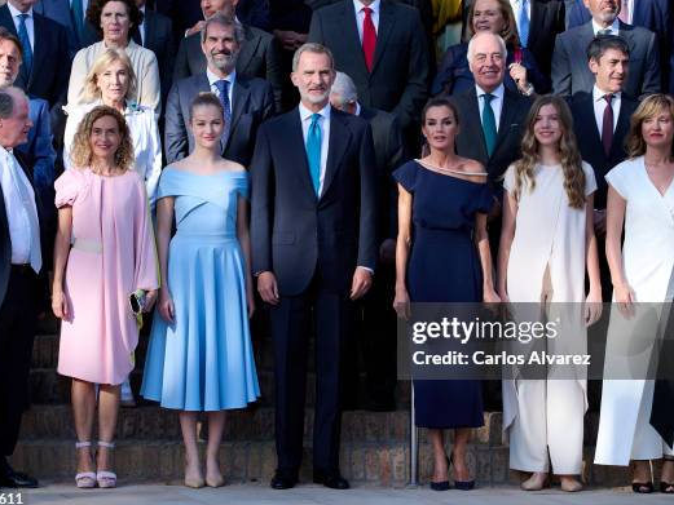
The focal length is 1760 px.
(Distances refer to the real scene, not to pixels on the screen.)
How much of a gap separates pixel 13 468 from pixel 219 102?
245 cm

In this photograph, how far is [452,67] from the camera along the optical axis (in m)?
11.7

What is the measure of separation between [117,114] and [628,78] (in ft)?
12.4

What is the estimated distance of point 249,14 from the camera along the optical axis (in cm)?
1288

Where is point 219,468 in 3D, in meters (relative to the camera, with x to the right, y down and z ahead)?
(-0.68, 1.25, 10.22)

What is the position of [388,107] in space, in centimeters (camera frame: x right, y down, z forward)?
(34, -96, 1171)

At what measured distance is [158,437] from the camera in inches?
414

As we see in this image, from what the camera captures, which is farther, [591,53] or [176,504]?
[591,53]

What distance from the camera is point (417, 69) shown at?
464 inches

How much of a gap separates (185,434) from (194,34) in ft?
9.79

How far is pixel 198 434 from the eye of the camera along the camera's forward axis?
34.3ft

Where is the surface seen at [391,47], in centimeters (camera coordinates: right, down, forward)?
(36, -137, 1176)

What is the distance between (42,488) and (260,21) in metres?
4.39

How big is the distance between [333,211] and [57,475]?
223 cm

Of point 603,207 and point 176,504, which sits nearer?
point 176,504

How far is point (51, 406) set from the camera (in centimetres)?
1058

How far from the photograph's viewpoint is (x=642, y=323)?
10292 mm

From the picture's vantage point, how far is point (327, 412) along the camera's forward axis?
1000 cm

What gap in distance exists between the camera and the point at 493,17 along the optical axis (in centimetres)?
1165

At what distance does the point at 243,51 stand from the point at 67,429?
9.20ft
